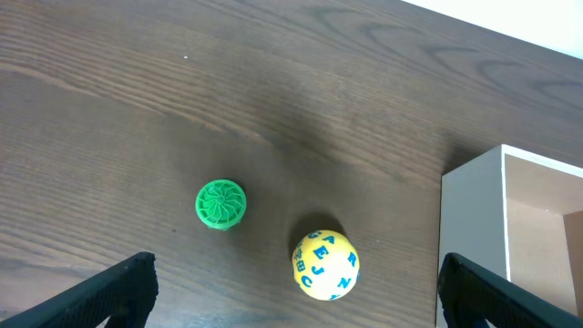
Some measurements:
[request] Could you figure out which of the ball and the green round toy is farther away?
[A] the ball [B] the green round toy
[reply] B
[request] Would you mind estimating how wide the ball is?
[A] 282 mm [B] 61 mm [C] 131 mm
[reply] B
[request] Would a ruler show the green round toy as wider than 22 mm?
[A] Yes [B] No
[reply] A
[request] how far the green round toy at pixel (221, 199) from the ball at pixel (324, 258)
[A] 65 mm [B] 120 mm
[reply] B
